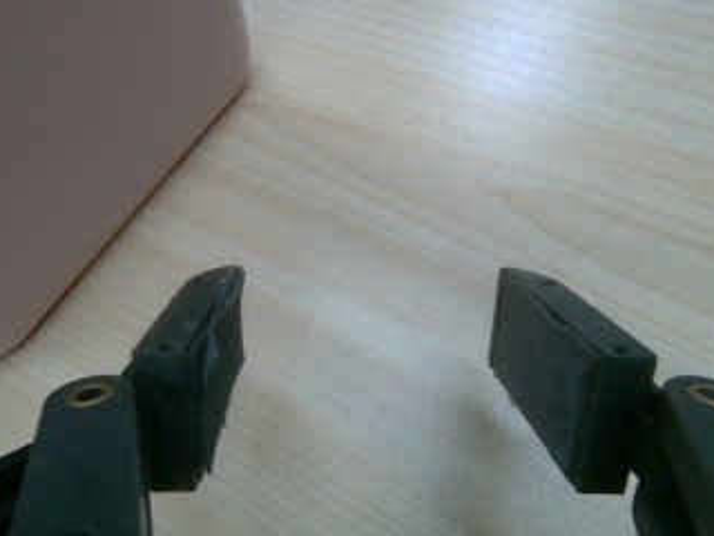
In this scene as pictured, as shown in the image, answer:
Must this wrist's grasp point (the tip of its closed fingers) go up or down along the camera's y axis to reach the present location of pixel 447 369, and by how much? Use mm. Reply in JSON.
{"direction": "down", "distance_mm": 20}

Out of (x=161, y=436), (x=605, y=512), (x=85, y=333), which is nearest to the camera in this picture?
(x=161, y=436)

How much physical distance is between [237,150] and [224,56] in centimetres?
3.1

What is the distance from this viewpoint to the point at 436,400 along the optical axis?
0.413 ft

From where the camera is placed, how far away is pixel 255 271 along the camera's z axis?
14.5cm

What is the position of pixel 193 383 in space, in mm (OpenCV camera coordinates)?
(-23, 16, 67)

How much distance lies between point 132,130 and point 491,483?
134 mm

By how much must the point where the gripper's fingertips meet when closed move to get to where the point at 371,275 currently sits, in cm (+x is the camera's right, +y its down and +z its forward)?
(0.3, -0.4, 3.1)

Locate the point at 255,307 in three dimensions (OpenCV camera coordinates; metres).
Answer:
(-0.030, 0.011, 0.139)

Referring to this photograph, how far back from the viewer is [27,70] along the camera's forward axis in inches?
3.95

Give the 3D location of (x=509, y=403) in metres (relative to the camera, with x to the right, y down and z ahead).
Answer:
(0.038, 0.034, 0.126)

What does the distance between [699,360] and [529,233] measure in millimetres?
53

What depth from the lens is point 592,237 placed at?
0.488 feet

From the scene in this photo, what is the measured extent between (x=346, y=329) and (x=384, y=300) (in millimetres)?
14

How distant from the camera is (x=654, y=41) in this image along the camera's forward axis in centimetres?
19.0

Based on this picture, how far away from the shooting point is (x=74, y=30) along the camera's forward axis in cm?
10.6

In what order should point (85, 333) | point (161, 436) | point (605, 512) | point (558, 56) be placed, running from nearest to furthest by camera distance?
1. point (161, 436)
2. point (605, 512)
3. point (85, 333)
4. point (558, 56)

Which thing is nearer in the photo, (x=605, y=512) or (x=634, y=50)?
(x=605, y=512)

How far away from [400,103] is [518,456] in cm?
12.2

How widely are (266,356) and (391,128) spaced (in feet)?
0.298

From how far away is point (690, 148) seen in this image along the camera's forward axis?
0.539 feet

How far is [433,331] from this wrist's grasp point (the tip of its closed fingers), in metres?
0.032

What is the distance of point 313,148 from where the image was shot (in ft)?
0.550

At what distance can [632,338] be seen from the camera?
73 mm

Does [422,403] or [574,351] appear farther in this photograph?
[422,403]

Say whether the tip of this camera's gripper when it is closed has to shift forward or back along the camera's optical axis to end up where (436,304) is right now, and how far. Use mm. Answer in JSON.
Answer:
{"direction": "forward", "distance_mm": 26}
